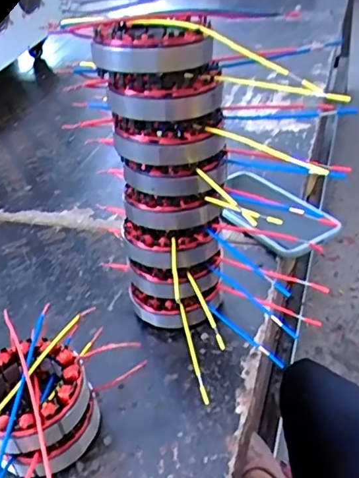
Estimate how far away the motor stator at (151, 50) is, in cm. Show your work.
Edges: (90, 47), (213, 47)
Real size ≈ 8.9 cm
Size in the image = 213 - 90 = 123 px
Focal length ≈ 510 px
Depth = focal length · real size / size in the image = 510 · 8.9 / 123 = 36.9 cm
